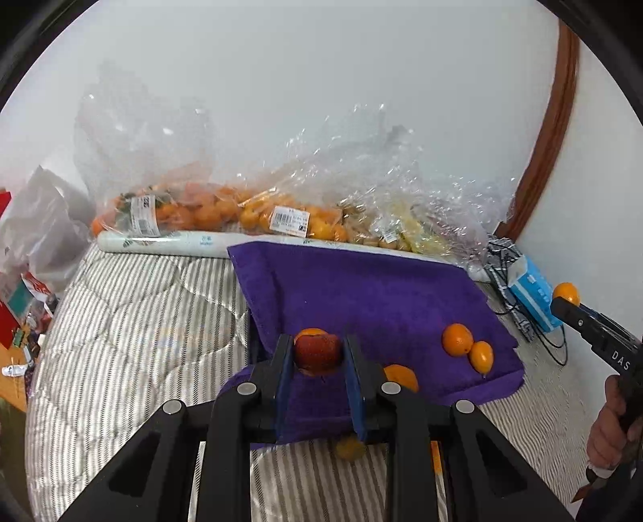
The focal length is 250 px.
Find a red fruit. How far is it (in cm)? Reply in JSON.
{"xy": [318, 354], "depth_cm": 11.1}
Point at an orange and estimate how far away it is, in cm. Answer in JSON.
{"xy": [456, 336], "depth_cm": 25.3}
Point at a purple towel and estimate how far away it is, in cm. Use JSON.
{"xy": [398, 303], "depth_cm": 31.1}
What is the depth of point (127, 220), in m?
0.232
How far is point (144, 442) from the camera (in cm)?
4.7
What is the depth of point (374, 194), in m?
0.379
